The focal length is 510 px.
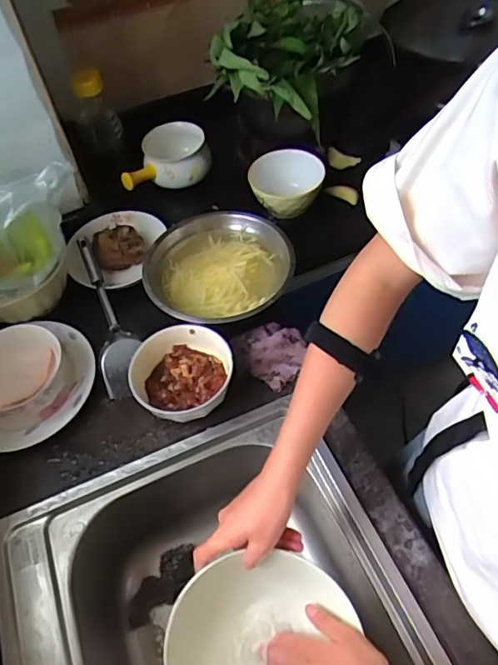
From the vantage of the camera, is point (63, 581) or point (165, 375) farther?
point (165, 375)

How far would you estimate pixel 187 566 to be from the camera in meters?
0.741

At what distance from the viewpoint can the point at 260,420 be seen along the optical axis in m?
0.702

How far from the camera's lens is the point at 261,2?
0.976m

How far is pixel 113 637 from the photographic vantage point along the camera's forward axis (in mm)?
722

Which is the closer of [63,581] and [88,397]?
[63,581]

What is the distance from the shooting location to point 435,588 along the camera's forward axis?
22.31 inches

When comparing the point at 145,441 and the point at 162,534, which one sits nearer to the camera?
the point at 145,441

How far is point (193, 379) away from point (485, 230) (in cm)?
46.9

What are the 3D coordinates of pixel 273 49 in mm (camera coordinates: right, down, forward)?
(38, -439, 791)

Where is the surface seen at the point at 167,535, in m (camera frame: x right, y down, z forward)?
(-0.124, 0.309, 0.776)

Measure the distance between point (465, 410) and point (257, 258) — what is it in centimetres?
42.3

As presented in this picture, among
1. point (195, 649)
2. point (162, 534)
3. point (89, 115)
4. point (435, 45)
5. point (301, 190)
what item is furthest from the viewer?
point (435, 45)

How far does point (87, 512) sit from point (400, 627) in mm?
407

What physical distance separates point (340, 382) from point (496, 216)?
0.224 metres

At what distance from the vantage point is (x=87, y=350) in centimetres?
79.1

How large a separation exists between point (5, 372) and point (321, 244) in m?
0.561

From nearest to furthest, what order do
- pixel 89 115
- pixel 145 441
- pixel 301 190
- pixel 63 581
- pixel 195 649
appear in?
pixel 195 649, pixel 63 581, pixel 145 441, pixel 301 190, pixel 89 115

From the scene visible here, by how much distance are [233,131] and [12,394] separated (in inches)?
27.05

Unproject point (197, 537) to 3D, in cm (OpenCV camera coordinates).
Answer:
(-7.9, 31.4, 78.1)

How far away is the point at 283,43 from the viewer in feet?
2.667

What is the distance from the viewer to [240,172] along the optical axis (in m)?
1.083

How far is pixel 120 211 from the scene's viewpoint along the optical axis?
38.04 inches
